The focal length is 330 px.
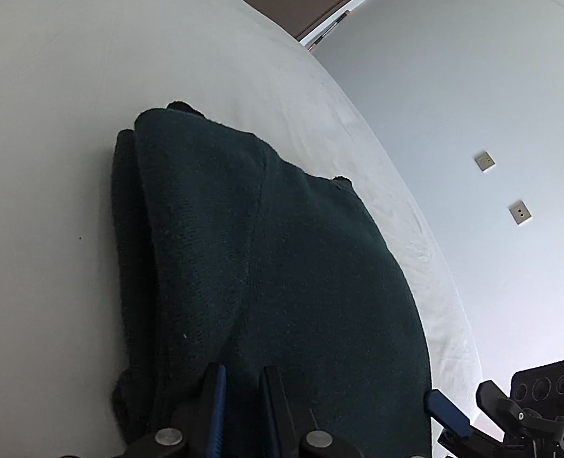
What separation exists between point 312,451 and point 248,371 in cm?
5.4

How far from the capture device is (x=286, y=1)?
8.126 feet

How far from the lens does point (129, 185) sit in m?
0.15

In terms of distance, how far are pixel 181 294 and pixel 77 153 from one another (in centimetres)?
10.3

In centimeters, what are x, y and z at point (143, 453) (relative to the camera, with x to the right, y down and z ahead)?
(-3.1, 5.1, 5.9)

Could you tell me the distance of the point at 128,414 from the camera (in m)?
0.10

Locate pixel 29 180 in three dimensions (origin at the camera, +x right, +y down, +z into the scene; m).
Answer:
(-0.112, -0.027, 0.119)

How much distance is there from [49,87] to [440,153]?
188.4 cm

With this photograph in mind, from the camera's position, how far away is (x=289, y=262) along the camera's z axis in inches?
6.51

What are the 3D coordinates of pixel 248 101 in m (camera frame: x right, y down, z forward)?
(-0.036, -0.160, 0.391)

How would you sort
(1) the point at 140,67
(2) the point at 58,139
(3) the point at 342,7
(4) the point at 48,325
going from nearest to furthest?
(4) the point at 48,325
(2) the point at 58,139
(1) the point at 140,67
(3) the point at 342,7

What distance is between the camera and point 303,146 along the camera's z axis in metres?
0.44

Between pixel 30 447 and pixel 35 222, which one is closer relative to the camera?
pixel 30 447

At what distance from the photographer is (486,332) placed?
4.318 feet

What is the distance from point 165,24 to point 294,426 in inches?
18.33

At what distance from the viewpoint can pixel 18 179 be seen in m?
0.11

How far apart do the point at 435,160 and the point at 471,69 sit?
68.4 cm

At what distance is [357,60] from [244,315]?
2.68 m

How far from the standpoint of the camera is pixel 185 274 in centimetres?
11.8

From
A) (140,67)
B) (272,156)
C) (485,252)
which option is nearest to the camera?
(272,156)

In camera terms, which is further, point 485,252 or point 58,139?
point 485,252

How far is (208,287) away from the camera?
12.1 cm
